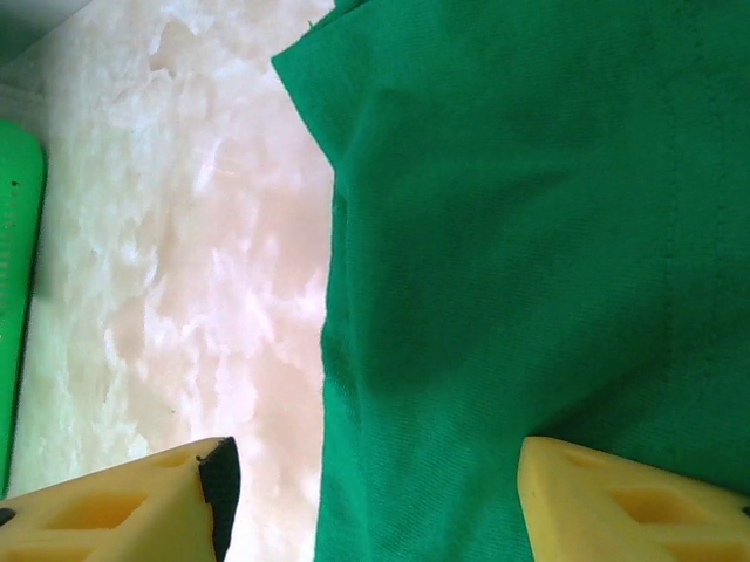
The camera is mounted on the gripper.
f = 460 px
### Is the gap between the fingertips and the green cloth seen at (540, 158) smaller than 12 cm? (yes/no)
yes

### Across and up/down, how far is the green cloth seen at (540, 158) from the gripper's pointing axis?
right: 3.5 cm and up: 5.4 cm

